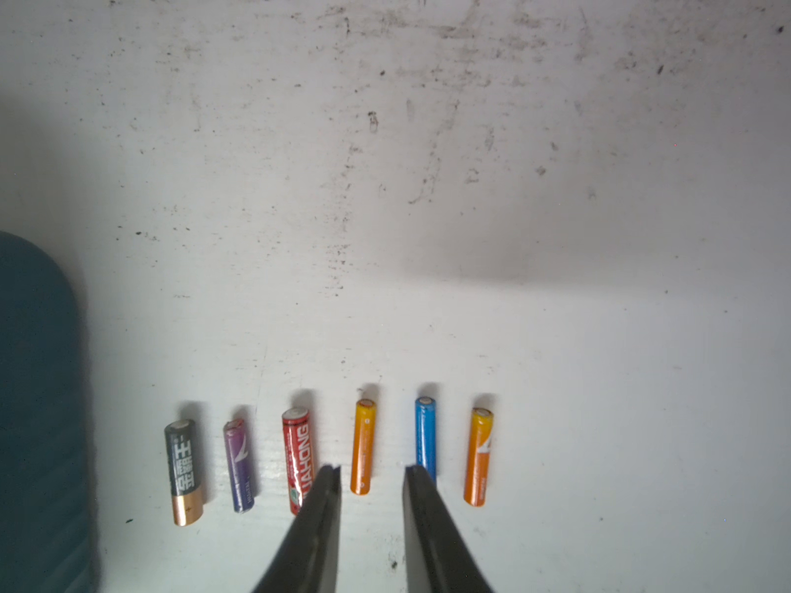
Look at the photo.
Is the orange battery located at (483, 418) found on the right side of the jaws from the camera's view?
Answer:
Yes.
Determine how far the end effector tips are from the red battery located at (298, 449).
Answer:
Roughly 2.9 inches.
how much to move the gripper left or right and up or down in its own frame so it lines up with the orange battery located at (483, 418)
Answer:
Right by 2.2 inches; down by 1.2 inches.
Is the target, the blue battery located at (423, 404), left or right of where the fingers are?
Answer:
Right.
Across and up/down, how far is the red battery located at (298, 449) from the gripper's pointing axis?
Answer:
Left by 1.2 inches; down by 1.8 inches.
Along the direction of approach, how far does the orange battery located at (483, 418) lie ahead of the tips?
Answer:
Roughly 2.1 inches.
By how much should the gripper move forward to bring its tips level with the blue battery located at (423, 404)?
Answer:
Roughly 2.3 inches.
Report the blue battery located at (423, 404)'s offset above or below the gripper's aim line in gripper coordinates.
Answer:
Down by 1.0 inches.
